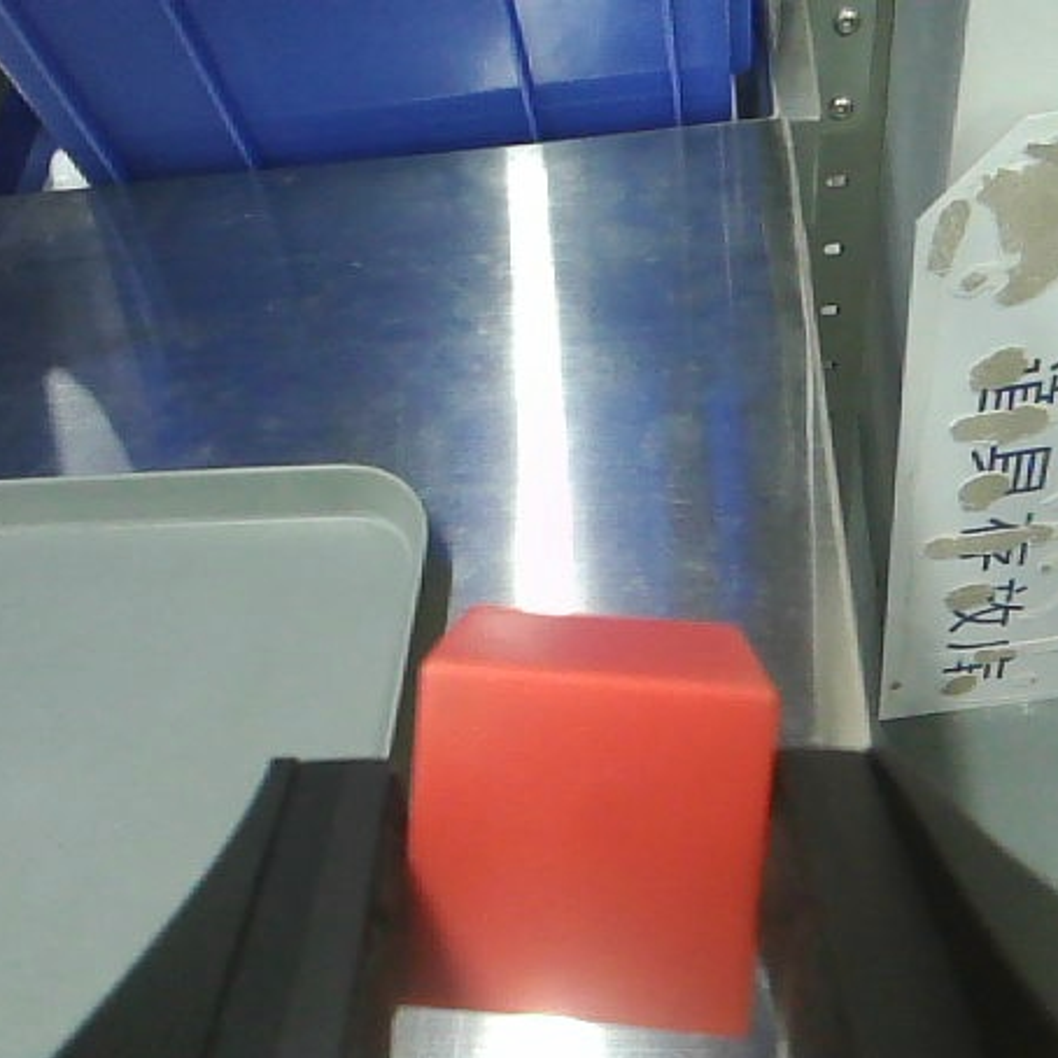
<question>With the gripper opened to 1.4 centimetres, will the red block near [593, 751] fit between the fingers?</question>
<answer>No</answer>
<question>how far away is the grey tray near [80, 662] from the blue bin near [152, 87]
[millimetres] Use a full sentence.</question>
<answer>The estimated distance from the grey tray near [80, 662] to the blue bin near [152, 87] is 289 millimetres.</answer>
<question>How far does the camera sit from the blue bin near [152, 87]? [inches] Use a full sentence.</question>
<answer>The estimated depth of the blue bin near [152, 87] from the camera is 20.5 inches.</answer>
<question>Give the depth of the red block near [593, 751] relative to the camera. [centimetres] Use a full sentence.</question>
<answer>The depth of the red block near [593, 751] is 10.2 centimetres.</answer>
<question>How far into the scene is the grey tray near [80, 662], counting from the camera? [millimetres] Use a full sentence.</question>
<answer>The range from the camera to the grey tray near [80, 662] is 359 millimetres.</answer>
